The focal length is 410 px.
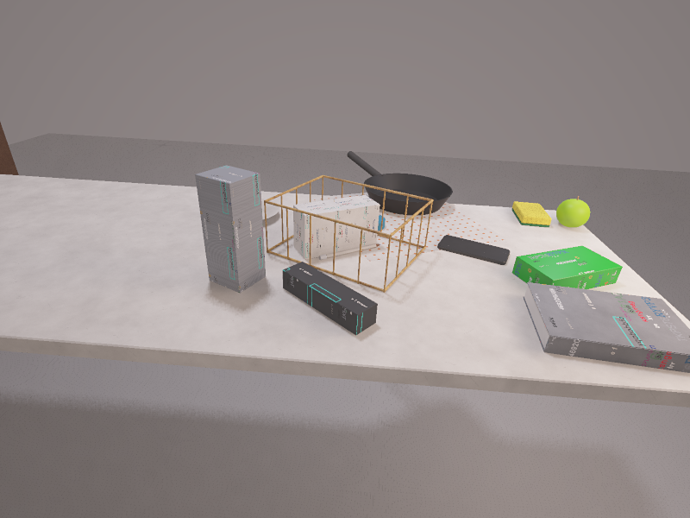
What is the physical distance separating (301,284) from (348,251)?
0.192 meters

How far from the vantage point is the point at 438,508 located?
1.327 meters

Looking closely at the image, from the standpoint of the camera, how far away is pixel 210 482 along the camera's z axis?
4.500ft

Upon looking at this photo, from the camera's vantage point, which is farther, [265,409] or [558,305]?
[265,409]

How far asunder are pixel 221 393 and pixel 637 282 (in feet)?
4.969

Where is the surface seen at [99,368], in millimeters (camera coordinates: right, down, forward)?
(-1086, 483, 1804)

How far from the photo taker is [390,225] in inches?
38.62

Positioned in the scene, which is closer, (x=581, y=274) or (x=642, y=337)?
(x=642, y=337)

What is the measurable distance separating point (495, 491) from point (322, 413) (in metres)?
0.676

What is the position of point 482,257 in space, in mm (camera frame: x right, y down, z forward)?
(284, -3, 842)

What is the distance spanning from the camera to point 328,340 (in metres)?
0.602

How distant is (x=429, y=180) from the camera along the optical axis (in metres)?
1.184

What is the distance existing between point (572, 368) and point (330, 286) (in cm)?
37.0

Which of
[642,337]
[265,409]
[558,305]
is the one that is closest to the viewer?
[642,337]

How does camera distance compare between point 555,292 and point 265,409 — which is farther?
point 265,409

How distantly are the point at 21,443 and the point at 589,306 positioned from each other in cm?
185.1

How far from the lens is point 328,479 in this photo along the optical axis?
55.04 inches

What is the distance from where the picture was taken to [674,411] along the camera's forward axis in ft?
5.681

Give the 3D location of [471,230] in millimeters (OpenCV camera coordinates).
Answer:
(302, -67, 975)

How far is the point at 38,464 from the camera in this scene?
1401 mm

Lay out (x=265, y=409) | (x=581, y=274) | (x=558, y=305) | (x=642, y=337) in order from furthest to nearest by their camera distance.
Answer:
(x=265, y=409), (x=581, y=274), (x=558, y=305), (x=642, y=337)

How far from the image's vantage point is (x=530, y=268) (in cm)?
75.6

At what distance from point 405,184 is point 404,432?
96.8 cm
